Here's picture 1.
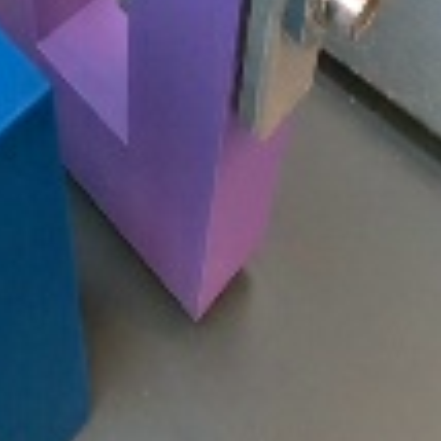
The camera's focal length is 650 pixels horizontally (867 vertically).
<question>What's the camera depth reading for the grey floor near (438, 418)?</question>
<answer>7.8 inches</answer>
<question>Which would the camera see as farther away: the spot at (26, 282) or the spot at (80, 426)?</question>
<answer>the spot at (80, 426)</answer>
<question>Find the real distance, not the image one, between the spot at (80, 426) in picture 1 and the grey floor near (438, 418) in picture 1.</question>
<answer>4.1 inches</answer>
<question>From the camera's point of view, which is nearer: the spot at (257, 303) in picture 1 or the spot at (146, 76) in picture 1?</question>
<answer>the spot at (146, 76) in picture 1</answer>
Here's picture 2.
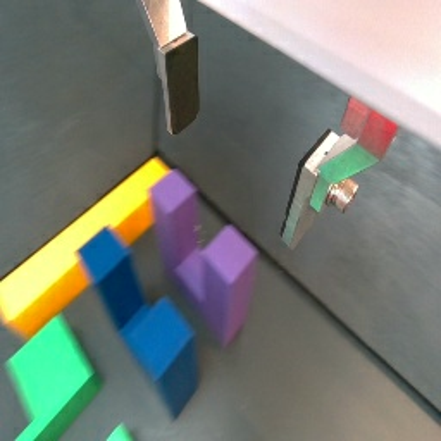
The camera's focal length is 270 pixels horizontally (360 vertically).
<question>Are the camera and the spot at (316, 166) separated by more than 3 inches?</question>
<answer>yes</answer>
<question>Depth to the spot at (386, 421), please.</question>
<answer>9.6 inches</answer>
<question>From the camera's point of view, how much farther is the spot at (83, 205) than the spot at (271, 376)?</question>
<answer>3.3 inches</answer>
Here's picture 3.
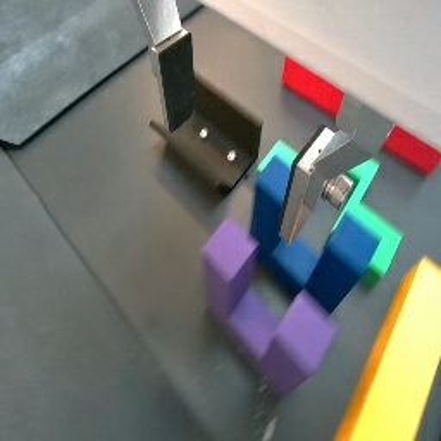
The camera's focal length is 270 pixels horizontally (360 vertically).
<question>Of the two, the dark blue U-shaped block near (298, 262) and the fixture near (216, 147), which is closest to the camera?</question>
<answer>the dark blue U-shaped block</answer>
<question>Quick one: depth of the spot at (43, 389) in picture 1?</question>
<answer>6.0 inches</answer>
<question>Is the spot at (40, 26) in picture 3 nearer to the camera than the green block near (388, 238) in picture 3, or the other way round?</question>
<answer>the green block near (388, 238) in picture 3</answer>
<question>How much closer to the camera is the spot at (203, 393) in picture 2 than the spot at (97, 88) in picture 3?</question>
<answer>7.4 inches</answer>
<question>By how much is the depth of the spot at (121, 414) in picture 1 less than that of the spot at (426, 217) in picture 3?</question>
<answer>5.6 inches</answer>
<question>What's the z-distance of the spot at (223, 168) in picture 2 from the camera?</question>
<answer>13.8 inches</answer>
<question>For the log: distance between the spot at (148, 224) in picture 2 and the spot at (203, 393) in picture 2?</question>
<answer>6.6 inches</answer>
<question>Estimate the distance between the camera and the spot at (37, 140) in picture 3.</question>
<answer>15.6 inches</answer>
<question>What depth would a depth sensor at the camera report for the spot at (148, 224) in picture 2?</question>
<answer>13.6 inches</answer>
